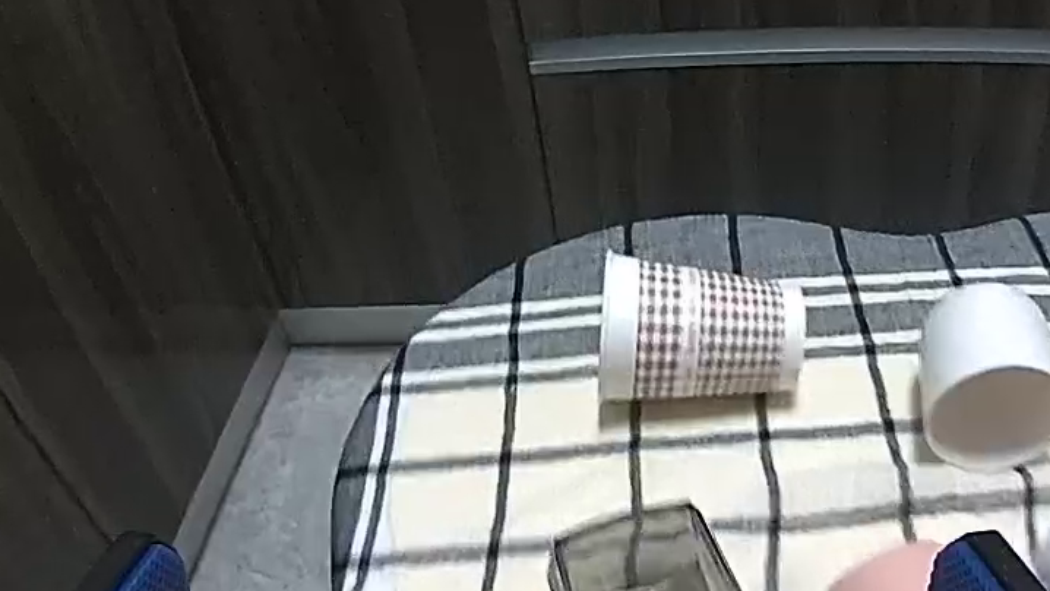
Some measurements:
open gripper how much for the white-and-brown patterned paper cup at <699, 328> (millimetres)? 60 millimetres
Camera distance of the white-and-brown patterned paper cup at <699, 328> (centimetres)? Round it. 40 centimetres
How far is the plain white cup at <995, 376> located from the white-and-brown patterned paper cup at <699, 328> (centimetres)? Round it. 13 centimetres
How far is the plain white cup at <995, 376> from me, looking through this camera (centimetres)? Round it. 34 centimetres
